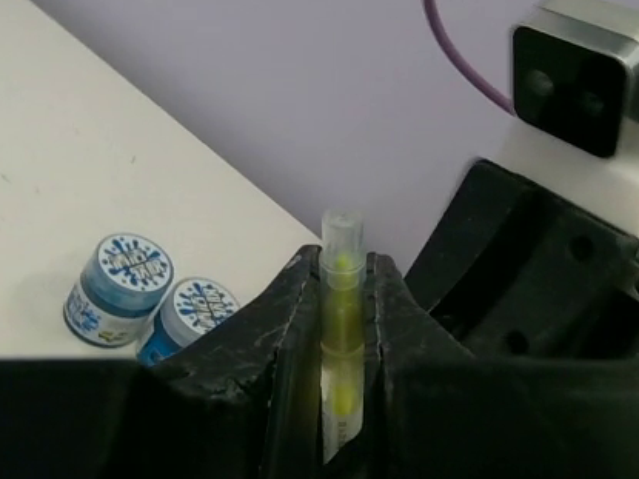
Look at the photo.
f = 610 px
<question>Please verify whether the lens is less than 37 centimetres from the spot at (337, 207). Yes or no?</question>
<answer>No.</answer>
